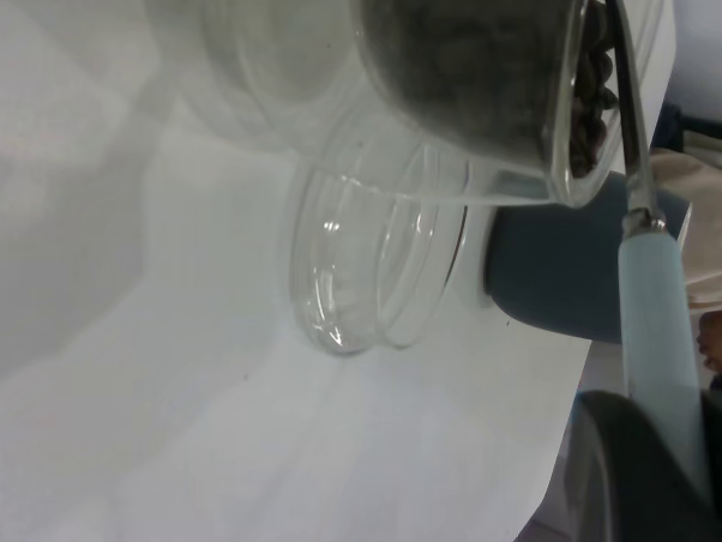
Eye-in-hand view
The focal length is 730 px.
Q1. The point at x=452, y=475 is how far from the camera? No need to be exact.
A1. 466mm

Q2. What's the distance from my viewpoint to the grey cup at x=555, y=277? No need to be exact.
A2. 371mm

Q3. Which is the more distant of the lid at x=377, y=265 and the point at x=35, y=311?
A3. the lid at x=377, y=265

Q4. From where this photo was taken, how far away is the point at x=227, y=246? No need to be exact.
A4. 191mm

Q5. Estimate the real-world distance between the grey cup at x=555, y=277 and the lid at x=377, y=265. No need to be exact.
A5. 135mm

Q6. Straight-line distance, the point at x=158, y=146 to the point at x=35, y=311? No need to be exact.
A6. 43mm

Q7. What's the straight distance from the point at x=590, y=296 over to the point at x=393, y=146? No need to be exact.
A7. 158mm

